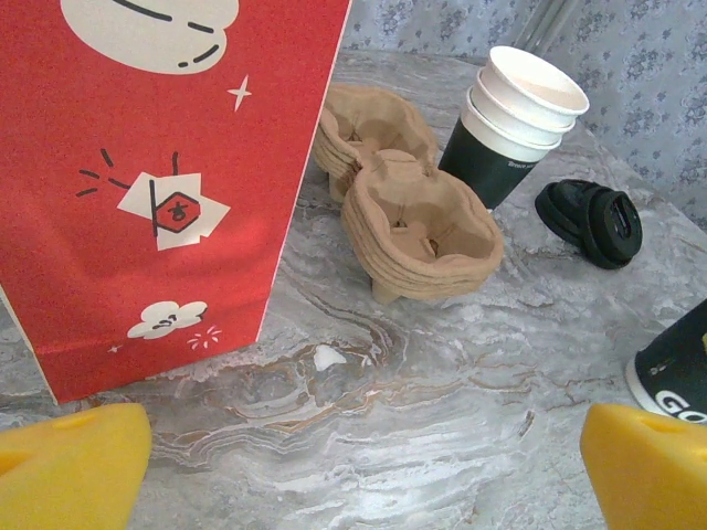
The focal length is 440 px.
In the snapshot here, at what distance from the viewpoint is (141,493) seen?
0.689 ft

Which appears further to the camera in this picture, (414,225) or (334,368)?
(414,225)

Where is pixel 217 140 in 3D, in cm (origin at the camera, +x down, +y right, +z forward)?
(-4.2, -4.8, 14.7)

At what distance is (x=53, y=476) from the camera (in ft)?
0.219

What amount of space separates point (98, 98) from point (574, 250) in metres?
0.456

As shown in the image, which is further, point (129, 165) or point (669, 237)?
point (669, 237)

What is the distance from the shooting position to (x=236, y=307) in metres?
0.231

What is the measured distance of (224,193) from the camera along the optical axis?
166mm

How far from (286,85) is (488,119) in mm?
235

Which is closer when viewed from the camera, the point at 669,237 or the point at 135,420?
the point at 135,420

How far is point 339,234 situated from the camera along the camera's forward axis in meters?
0.364

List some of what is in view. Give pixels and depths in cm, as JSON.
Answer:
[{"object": "black paper cup", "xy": [675, 380], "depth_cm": 31.3}, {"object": "marble table", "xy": [365, 465], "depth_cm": 25.2}]

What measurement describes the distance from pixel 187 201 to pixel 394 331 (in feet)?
0.645

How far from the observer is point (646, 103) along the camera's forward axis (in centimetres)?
67.8

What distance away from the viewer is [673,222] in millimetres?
572

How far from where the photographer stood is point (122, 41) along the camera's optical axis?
0.110 metres

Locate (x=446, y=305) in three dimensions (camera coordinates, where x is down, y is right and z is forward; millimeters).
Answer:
(32, 71, 351)

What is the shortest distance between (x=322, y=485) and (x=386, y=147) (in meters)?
0.285
